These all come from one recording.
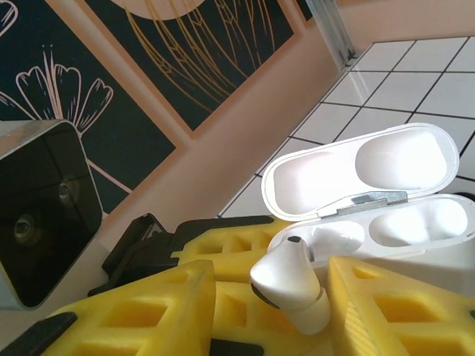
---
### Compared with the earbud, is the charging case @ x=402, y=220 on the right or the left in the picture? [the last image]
right

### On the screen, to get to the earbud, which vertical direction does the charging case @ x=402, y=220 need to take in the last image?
down

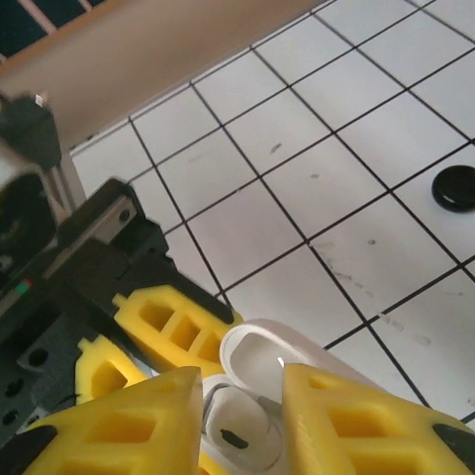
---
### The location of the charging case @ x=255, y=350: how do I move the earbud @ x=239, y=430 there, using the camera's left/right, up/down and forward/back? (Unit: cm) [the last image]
0.4 right, then 2.1 up, then 0.3 forward

